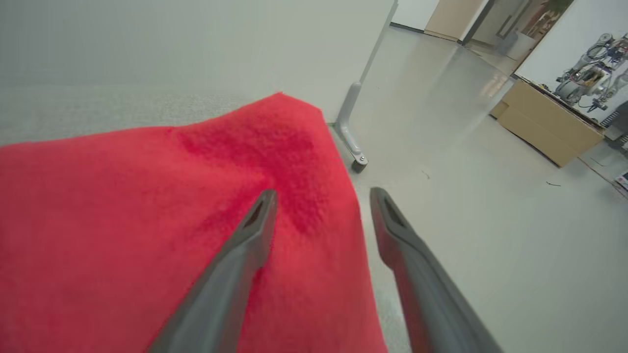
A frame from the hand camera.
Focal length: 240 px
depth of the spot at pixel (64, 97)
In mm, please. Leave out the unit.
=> 222
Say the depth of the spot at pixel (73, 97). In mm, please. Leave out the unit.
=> 226
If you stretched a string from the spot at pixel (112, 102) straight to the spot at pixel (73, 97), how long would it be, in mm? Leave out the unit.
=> 34
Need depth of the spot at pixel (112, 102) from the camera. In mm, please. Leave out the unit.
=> 237
